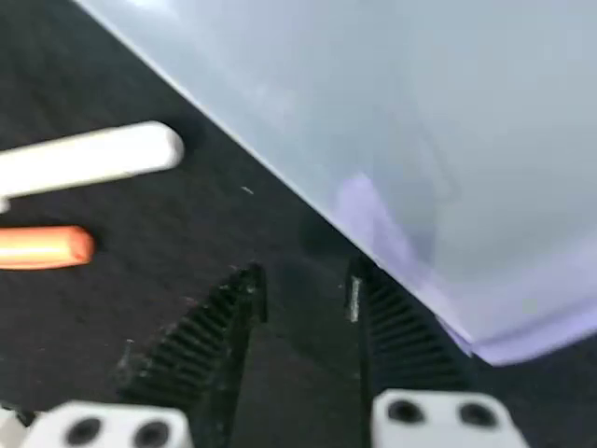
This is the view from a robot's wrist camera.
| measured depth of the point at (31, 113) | 5 in |
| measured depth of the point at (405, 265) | 5 in |
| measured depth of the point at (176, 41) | 4 in |
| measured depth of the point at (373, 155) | 4 in |
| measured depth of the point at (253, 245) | 5 in |
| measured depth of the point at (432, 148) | 4 in |
